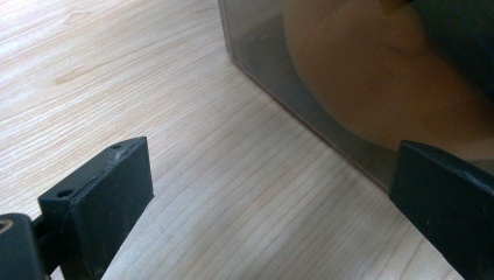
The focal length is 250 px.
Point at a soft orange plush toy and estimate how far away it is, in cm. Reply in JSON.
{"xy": [392, 89], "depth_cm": 8.8}
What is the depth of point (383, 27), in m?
0.086
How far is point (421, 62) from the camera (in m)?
0.085
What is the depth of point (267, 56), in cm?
14.4
